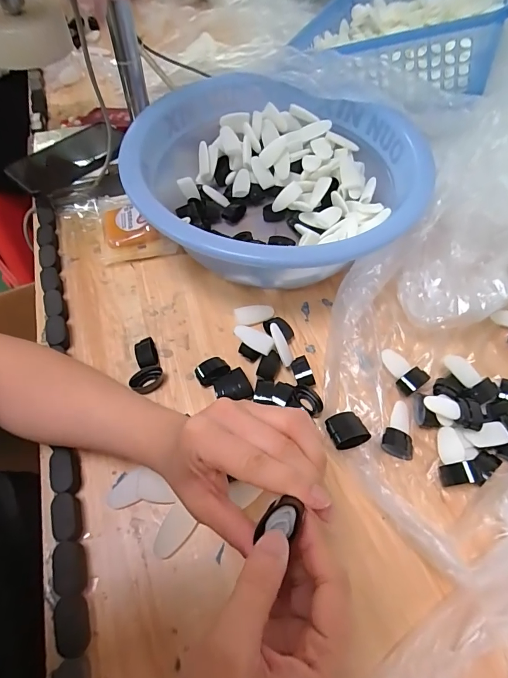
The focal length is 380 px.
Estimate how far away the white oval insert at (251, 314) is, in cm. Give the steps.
Edge pixels: (234, 317), (274, 311)
Real size ≈ 4.6 cm
Size in the image = √((274 - 234)² + (317 - 311)²) = 40 px
Depth = focal length · real size / size in the image = 380 · 4.6 / 40 = 43.7 cm
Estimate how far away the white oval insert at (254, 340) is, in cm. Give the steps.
Edge pixels: (236, 326), (271, 350)
Real size ≈ 4.4 cm
Size in the image = √((271 - 236)² + (350 - 326)²) = 42 px
Depth = focal length · real size / size in the image = 380 · 4.4 / 42 = 39.8 cm
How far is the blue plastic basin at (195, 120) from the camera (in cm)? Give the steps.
Edge pixels: (123, 140), (424, 213)
Real size ≈ 37.9 cm
Size in the image = √((424 - 123)² + (213 - 140)²) = 310 px
Depth = focal length · real size / size in the image = 380 · 37.9 / 310 = 46.5 cm
